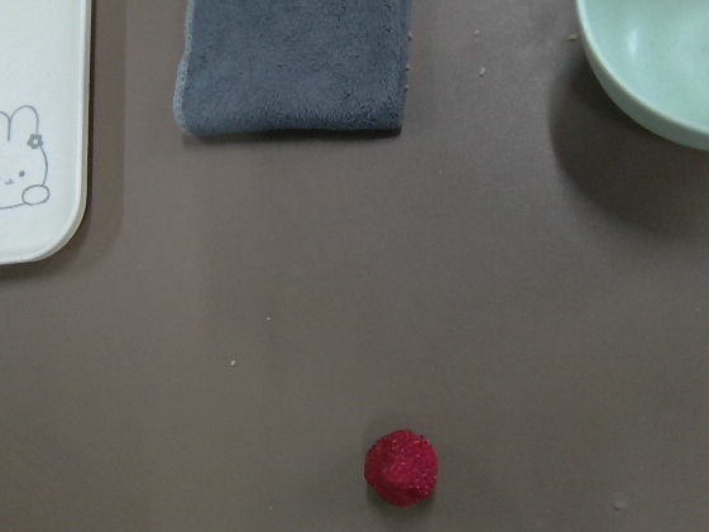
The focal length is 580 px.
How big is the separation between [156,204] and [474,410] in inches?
8.00

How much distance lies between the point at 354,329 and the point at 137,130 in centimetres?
17.3

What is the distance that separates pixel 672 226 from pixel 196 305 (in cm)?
23.7

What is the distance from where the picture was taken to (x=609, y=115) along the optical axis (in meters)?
0.278

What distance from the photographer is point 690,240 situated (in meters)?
0.260

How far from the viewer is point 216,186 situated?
1.054ft

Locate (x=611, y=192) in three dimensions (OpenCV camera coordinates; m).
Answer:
(0.120, -0.034, 0.272)

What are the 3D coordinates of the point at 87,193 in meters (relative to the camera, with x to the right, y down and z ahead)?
(-0.153, -0.041, 0.340)

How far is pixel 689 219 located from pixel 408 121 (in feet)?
0.461

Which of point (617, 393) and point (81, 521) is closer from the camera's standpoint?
point (617, 393)

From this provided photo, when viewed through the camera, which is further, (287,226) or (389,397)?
(287,226)

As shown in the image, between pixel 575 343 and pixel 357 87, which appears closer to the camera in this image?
pixel 575 343

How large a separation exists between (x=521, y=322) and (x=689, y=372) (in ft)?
0.242

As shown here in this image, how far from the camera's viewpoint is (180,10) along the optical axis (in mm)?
347

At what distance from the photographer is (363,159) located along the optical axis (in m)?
0.304

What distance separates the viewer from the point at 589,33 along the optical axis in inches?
8.93

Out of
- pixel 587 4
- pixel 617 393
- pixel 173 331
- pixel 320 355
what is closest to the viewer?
pixel 587 4

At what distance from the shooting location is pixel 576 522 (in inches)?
9.92

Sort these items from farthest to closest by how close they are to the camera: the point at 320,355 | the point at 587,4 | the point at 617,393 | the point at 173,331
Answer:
the point at 173,331, the point at 320,355, the point at 617,393, the point at 587,4

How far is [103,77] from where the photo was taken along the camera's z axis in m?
0.351

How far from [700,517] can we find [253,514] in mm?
201

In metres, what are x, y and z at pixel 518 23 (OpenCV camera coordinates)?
(0.084, -0.124, 0.296)

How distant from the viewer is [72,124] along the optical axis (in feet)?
1.143
